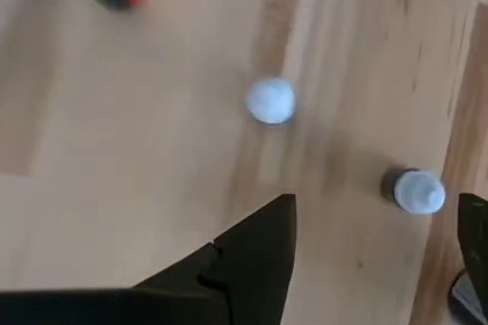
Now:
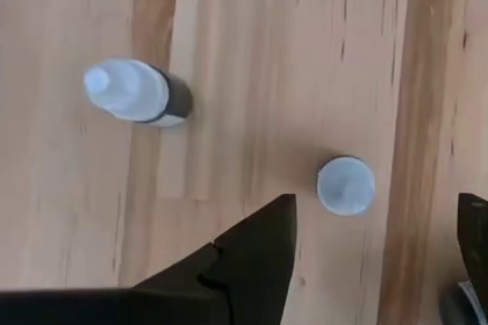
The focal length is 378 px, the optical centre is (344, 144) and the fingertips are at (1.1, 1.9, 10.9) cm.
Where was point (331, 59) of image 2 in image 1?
[405, 90]
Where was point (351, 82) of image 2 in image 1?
[417, 111]
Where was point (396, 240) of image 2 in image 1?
[436, 239]
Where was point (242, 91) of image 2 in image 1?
[334, 105]
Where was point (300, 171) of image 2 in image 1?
[370, 175]
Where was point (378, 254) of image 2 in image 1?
[421, 248]
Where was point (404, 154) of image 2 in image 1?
[451, 174]
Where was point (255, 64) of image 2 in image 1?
[346, 85]
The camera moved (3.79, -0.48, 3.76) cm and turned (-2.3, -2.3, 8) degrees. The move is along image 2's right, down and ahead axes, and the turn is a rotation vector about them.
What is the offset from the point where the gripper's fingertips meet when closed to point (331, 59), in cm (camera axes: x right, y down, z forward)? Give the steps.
Same point in image 1: (405, 90)
Lens distortion: small
With the camera's turn undone = (405, 90) rotated by (2.3, 2.3, -8) degrees = (412, 65)
Parallax in x = 412 - 331 = 81 px
Pixels from centre = 412 - 344 = 68 px
Depth = (focal length × move right - pixels from centre × move ahead) / parallax = (378 × 3.79 - 68 × 3.76) / 81 = (1432.62 - 255.68) / 81 = 1176.94 / 81 = 14.5 cm
Right of the camera = (x - centre x) × depth / focal length = (331 - 344) × 14.5 / 378 = -0.5 cm
Down from the camera = (y - centre y) × depth / focal length = (59 - 144) × 14.5 / 378 = -3.3 cm
Offset = (right, down, depth) - fingertips = (-0.5, -3.3, 14.5) - (1.1, 1.9, 10.9) = (-1.6, -5.2, 3.6) cm
Would the fingertips close on that exact spot? no
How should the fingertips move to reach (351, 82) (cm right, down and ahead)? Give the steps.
Same point in image 1: (417, 111)
Lens distortion: small
With the camera's turn undone = (417, 111) rotated by (2.3, 2.3, -8) degrees = (427, 84)
Parallax in x = 427 - 351 = 76 px
Pixels from centre = 427 - 344 = 83 px
Depth = (focal length × move right - pixels from centre × move ahead) / parallax = (378 × 3.79 - 83 × 3.76) / 76 = (1432.62 - 312.08) / 76 = 1120.54 / 76 = 14.7 cm
Right of the camera = (x - centre x) × depth / focal length = (351 - 344) × 14.7 / 378 = 0.3 cm
Down from the camera = (y - centre y) × depth / focal length = (82 - 144) × 14.7 / 378 = -2.4 cm
Offset = (right, down, depth) - fingertips = (0.3, -2.4, 14.7) - (1.1, 1.9, 10.9) = (-0.8, -4.3, 3.8) cm
Would the fingertips close on that exact spot? no
